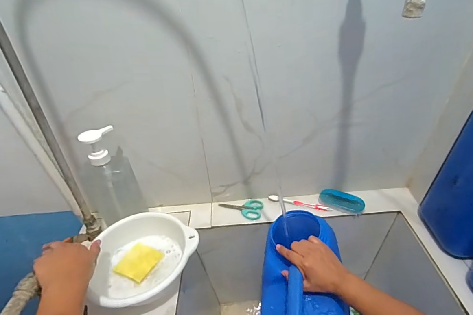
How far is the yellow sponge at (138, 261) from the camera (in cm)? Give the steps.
Opposite edges: (151, 246), (125, 277)
Physical span across the view ~ 9.0 cm
Apparent span = sqrt((151 - 125)**2 + (277 - 246)**2) = 40 px
Focal length ~ 260 px
Distance from the camera = focal length * physical span / apparent span = 260 * 9.0 / 40 = 58.5 cm
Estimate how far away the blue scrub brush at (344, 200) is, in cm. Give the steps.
Opposite edges: (319, 194), (364, 208)
Physical span across the view ~ 13.4 cm
Apparent span = sqrt((364 - 319)**2 + (208 - 194)**2) = 47 px
Distance from the camera = focal length * physical span / apparent span = 260 * 13.4 / 47 = 74.1 cm
